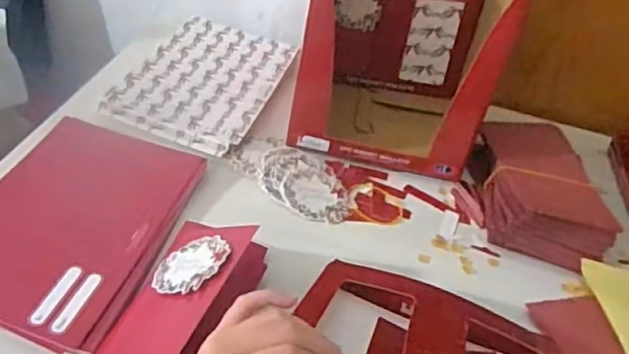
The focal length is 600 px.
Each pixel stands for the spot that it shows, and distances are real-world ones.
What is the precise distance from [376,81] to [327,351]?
0.560m

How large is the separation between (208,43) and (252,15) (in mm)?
109

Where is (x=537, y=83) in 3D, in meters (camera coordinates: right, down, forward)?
(0.299, -0.130, 0.866)

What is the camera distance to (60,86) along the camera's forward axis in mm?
950

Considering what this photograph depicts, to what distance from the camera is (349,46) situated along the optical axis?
33.25 inches

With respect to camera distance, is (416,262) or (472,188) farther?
(472,188)

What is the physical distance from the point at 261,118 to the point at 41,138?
0.258 m

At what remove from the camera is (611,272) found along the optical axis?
2.049 feet

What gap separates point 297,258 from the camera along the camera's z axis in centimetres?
57.8

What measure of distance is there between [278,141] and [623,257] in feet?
1.261

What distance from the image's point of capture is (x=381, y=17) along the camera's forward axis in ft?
2.691

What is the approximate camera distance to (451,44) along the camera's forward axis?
79.8cm

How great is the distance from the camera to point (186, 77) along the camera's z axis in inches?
29.86

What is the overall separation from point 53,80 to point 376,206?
2.011ft

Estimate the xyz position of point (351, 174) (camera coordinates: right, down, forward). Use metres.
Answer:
(0.039, -0.004, 0.700)

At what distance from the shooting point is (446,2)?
2.535 ft

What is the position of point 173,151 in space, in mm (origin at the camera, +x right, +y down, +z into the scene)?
(-159, -29, 651)

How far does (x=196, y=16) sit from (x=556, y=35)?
511 millimetres

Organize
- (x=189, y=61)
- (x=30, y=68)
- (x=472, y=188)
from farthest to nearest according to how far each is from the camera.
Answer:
(x=30, y=68) > (x=189, y=61) > (x=472, y=188)

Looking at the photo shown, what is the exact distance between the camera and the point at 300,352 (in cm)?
33.6

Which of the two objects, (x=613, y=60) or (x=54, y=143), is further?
(x=613, y=60)

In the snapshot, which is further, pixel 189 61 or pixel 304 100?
pixel 189 61

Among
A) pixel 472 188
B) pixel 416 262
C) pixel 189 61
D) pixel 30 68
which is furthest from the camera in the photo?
pixel 30 68
